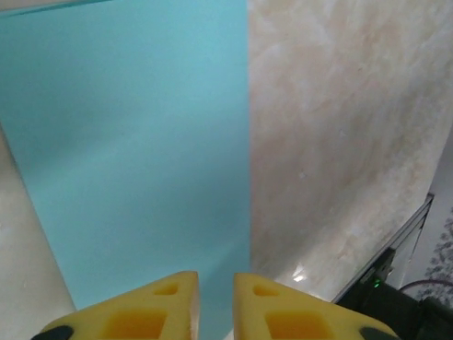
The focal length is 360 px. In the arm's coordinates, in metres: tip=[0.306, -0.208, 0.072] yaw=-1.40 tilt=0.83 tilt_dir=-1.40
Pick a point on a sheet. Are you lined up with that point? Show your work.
Sheet: pixel (127, 136)
Spot straight below the gripper: (96, 206)
Error right in the picture ≈ 0.016 m
Error up in the picture ≈ 0.023 m
Picture right, in the arm's axes = (cos(yaw), sin(yaw)) = (cos(-1.40), sin(-1.40)) = (0.170, -0.985)
Picture up, in the arm's axes = (-sin(yaw), cos(yaw)) = (0.985, 0.170)
Move = error right · picture right + error up · picture up = 0.016 · (0.170, -0.985) + 0.023 · (0.985, 0.170) = (0.025, -0.012) m
Target = tip + move = (0.306, -0.208) + (0.025, -0.012) = (0.331, -0.220) m
Distance to move = √(0.025² + (-0.012)²) = 0.028 m
Lined up (within 0.02 m)? 0.028 ≥ 0.02, so no
